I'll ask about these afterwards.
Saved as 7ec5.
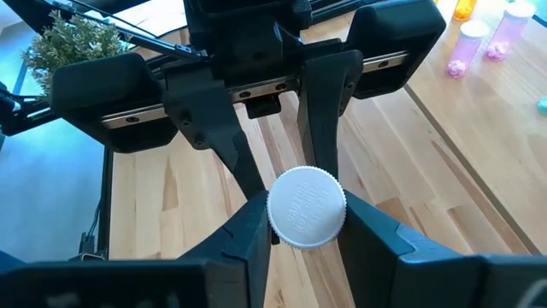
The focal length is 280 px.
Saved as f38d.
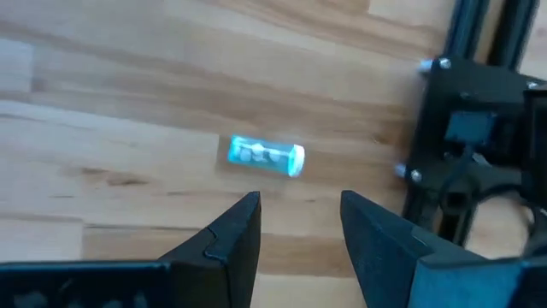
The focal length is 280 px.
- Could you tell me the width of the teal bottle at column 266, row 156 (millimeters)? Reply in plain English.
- The true width of the teal bottle at column 266, row 156 is 26 mm.
